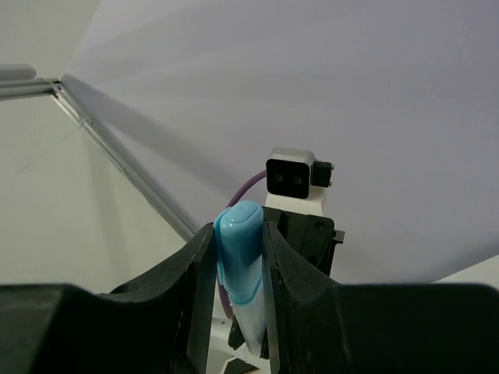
Input: How much space is there between your fingertips and the blue marker at (239,224)? [cm] Leave out the unit.
Output: 1.9
